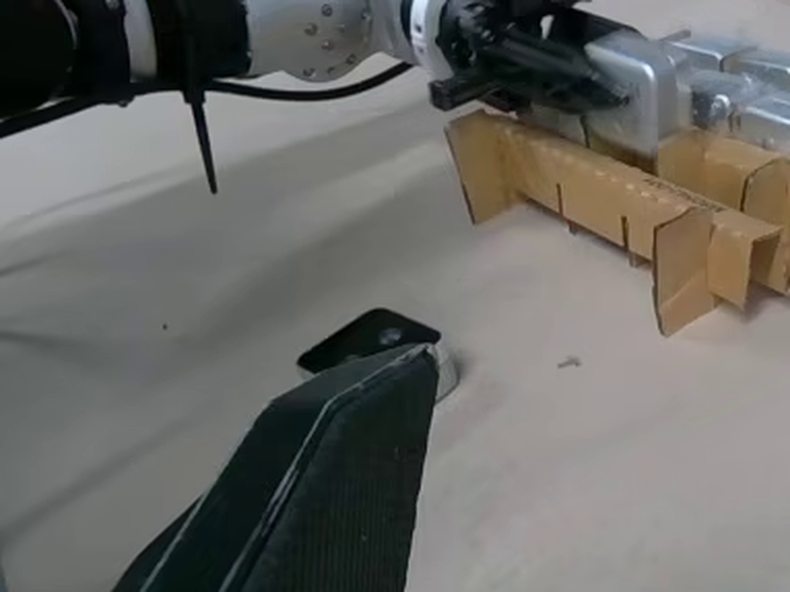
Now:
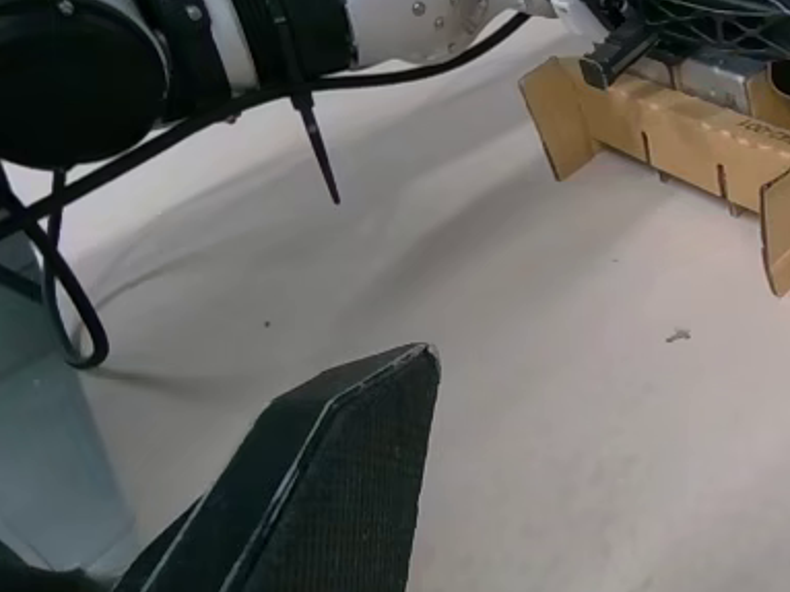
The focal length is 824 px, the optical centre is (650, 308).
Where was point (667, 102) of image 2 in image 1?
[580, 157]
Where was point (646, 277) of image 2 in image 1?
[544, 311]
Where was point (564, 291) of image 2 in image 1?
[464, 318]
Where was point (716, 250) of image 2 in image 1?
[613, 293]
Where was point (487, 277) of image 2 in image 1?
[392, 300]
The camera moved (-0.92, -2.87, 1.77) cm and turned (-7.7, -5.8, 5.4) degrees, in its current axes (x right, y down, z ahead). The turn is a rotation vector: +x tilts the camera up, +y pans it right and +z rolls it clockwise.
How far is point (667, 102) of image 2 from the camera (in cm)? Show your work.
Match in image 1: (580, 157)
Lens distortion: small
Without the rotation = (580, 157) rotated by (7.7, 5.8, -5.4) degrees = (643, 44)
Disparity in y = 44 - 102 = -58 px
Pixels from centre = 44 - 308 = -264 px
Depth = (focal length × move down - pixels from centre × move ahead) / disparity = (824 × (-2.87) - (-264) × 1.77) / (-58) = (-2364.88 - (-467.28)) / (-58) = -1897.6 / (-58) = 32.7 cm
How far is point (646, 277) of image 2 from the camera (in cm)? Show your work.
Match in image 1: (544, 311)
Lens distortion: small
Without the rotation = (544, 311) rotated by (7.7, 5.8, -5.4) degrees = (623, 206)
Disparity in y = 206 - 277 = -71 px
Pixels from centre = 206 - 308 = -102 px
Depth = (focal length × move down - pixels from centre × move ahead) / disparity = (824 × (-2.87) - (-102) × 1.77) / (-71) = (-2364.88 - (-180.54)) / (-71) = -2184.34 / (-71) = 30.8 cm
